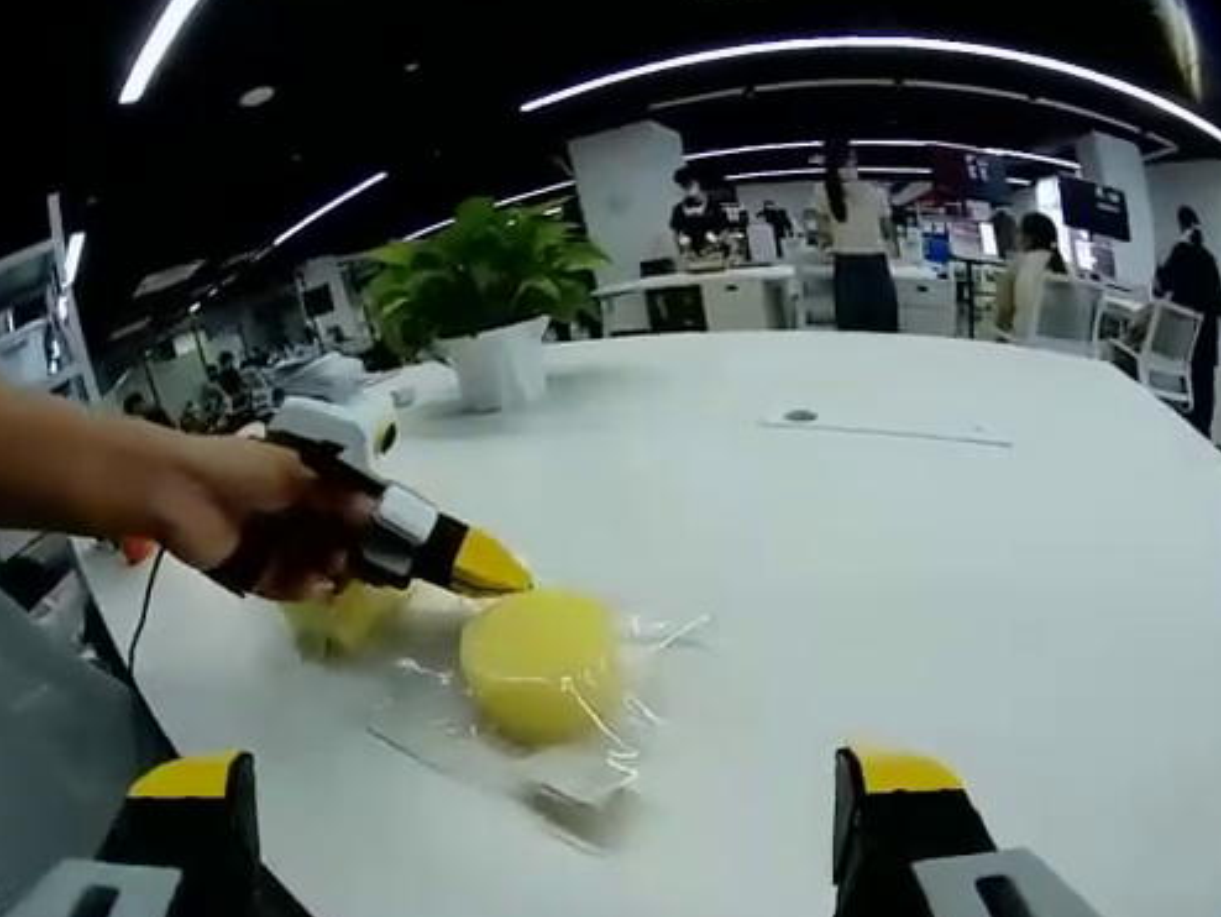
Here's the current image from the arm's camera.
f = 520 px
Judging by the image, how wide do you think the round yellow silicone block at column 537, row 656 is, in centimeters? Around 7.4 cm.
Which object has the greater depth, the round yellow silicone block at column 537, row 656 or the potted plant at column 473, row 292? The potted plant.
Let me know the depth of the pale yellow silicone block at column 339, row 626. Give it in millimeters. Around 323 mm.
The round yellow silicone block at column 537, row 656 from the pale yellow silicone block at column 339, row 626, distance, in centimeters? Around 16.0 cm.
